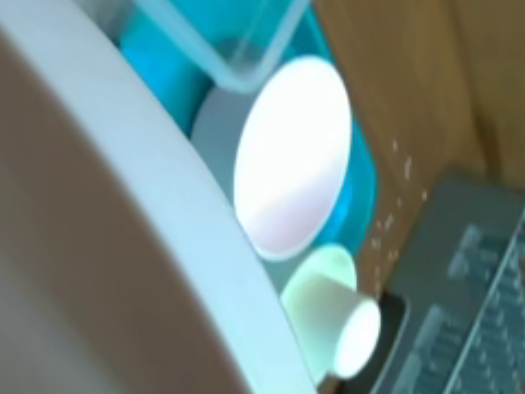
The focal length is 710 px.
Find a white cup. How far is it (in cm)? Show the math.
Location: (333, 314)
Opposite edges: (309, 254), (357, 374)
Size in pixels = √((357 - 309)² + (374 - 254)²) = 129 px
Real size ≈ 9.0 cm
Distance from the camera = focal length × real size / size in pixels = 710 × 9.0 / 129 = 49.5 cm
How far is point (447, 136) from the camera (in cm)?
74.7
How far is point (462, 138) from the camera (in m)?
0.788
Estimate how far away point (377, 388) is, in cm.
70.1
